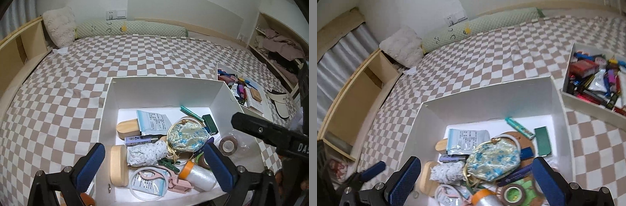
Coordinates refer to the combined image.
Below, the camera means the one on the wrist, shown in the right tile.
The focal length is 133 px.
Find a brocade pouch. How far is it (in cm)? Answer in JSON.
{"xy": [494, 161], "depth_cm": 21.1}
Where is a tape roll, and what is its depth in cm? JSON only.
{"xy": [514, 193], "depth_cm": 19.2}
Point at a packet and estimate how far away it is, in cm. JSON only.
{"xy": [465, 140], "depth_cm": 28.5}
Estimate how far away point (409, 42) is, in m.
0.727
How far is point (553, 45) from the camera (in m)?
0.379
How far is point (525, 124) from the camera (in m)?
0.281
